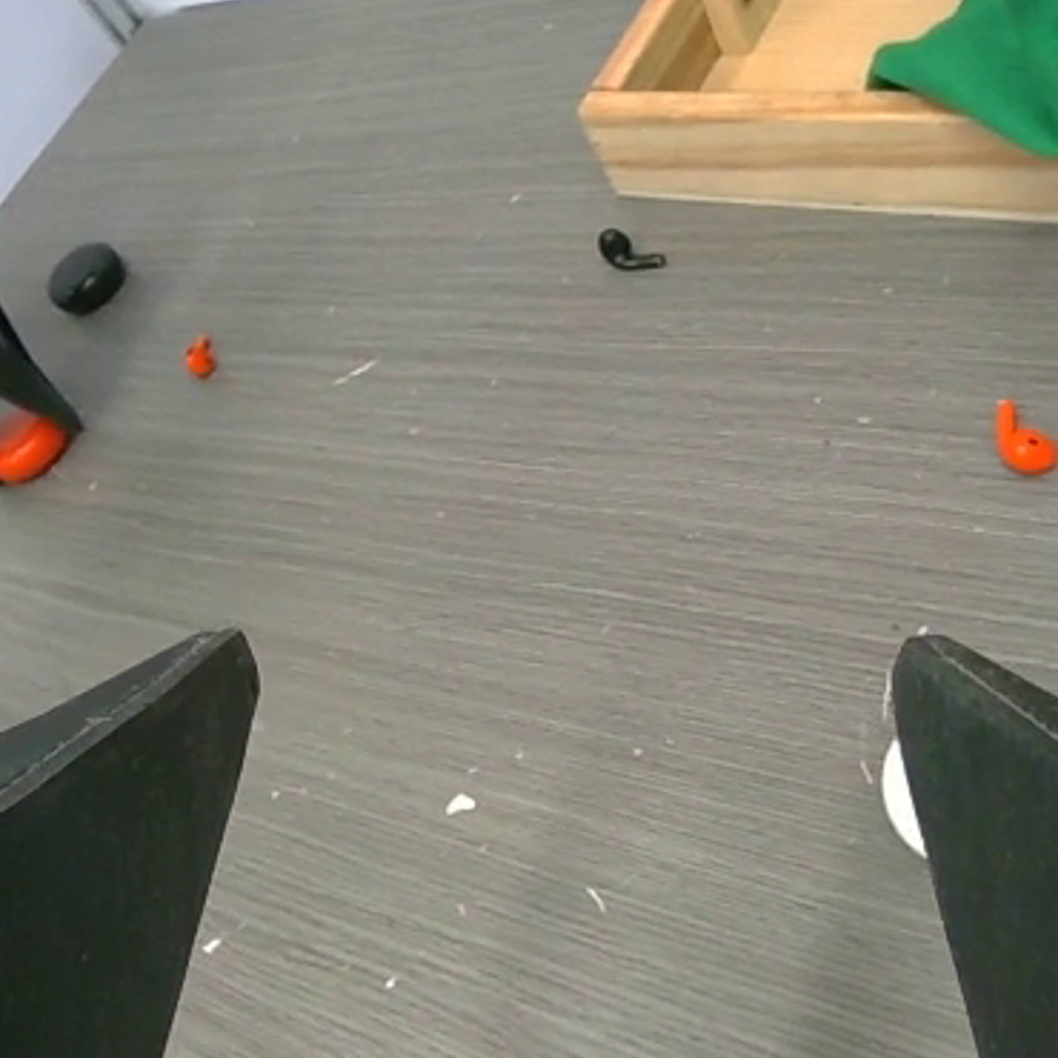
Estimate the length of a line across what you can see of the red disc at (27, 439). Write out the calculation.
Physical size ≈ 3.9 cm
Opposite edges: (7, 481), (39, 417)
Size in the image = √((39 − 7)² + (481 − 417)²) = 72 px
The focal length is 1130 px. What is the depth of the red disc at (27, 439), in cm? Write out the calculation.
Depth = focal length × physical size / size in the image = 1130 × 3.9 / 72 = 61.2 cm
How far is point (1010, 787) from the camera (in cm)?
10.9
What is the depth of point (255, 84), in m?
0.757
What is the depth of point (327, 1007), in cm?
37.7
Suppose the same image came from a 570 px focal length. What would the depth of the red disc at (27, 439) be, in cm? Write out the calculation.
Depth = focal length × physical size / size in the image = 570 × 3.9 / 72 = 30.9 cm
